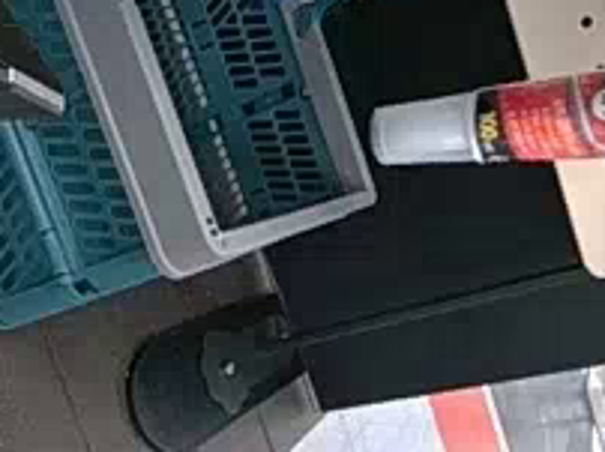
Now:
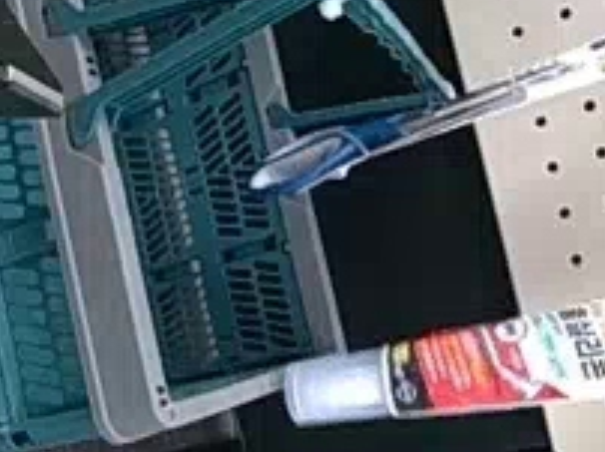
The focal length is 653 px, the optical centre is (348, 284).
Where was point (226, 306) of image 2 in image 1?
[251, 161]
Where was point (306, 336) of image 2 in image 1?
[335, 180]
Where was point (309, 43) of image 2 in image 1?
out of view
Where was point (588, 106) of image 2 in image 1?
out of view
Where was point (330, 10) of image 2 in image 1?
out of view
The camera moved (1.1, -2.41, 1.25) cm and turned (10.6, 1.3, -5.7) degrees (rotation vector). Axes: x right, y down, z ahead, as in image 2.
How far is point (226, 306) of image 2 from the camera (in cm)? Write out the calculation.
In image 1: (251, 161)
Lens distortion: small
Corrected for the turn = (251, 161) rotated by (-10.6, -1.3, 5.7) degrees = (244, 273)
Disparity in y = 273 - 306 = -33 px
Pixels from centre = 273 - 284 = -11 px
Depth = (focal length × move down - pixels from centre × move ahead) / disparity = (653 × (-2.41) - (-11) × 1.25) / (-33) = (-1573.73 - (-13.75)) / (-33) = -1559.98 / (-33) = 47.3 cm
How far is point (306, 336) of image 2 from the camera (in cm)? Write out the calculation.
In image 1: (335, 180)
Lens distortion: small
Corrected for the turn = (335, 180) rotated by (-10.6, -1.3, 5.7) degrees = (325, 300)
Disparity in y = 300 - 336 = -36 px
Pixels from centre = 300 - 284 = 16 px
Depth = (focal length × move down - pixels from centre × move ahead) / disparity = (653 × (-2.41) - 16 × 1.25) / (-36) = (-1573.73 - 20) / (-36) = -1593.73 / (-36) = 44.3 cm
